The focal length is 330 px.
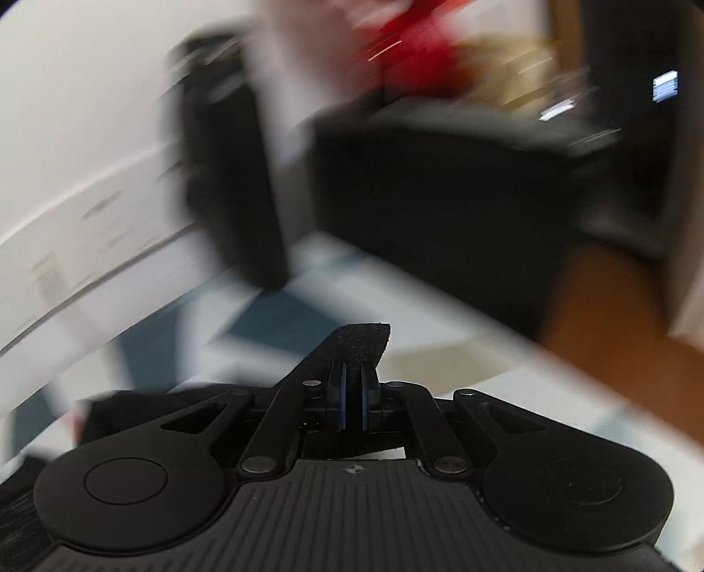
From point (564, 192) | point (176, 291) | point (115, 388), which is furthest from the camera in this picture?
point (176, 291)

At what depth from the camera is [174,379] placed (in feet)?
0.771

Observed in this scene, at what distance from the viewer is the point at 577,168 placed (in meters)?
0.169

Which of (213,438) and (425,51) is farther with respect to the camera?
(425,51)

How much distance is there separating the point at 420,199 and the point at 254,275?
0.163 meters

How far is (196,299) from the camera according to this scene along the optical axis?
0.316m

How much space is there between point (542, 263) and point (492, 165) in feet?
0.258

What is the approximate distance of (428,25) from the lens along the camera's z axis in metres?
0.254

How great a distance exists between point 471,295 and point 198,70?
28.5cm

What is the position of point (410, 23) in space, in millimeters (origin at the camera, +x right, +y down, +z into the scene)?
(58, -285, 254)

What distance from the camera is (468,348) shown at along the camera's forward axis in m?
0.242

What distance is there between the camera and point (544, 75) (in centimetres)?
22.2

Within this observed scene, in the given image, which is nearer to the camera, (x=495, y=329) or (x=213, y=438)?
(x=213, y=438)

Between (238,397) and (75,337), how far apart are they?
297 millimetres

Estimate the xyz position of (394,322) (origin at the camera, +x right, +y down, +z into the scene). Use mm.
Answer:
(32, 23, 272)

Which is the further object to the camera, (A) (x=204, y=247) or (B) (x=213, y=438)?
(A) (x=204, y=247)

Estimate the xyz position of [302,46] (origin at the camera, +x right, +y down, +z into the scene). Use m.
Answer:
(-0.062, -0.288, 0.296)

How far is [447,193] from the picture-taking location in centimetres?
23.7

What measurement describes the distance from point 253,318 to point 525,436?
262 millimetres

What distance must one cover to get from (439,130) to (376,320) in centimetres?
16.1

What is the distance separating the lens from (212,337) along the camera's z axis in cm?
27.2

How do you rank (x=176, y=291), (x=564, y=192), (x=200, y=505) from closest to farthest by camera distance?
(x=200, y=505) → (x=564, y=192) → (x=176, y=291)

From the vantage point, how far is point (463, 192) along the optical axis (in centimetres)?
22.7
